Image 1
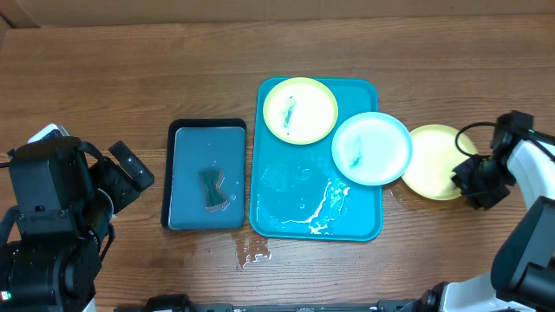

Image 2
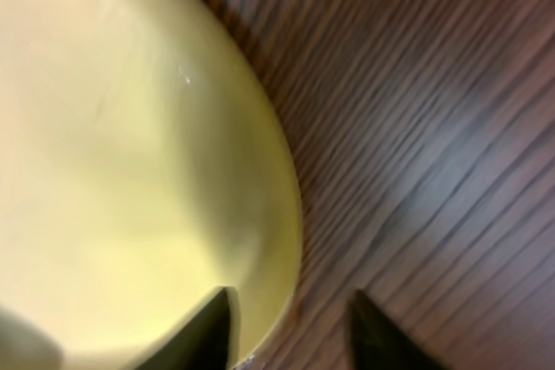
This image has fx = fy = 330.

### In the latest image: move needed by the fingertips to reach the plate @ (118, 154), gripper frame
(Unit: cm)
The move is 5.7 cm to the left, 3.4 cm up and 3.2 cm forward.

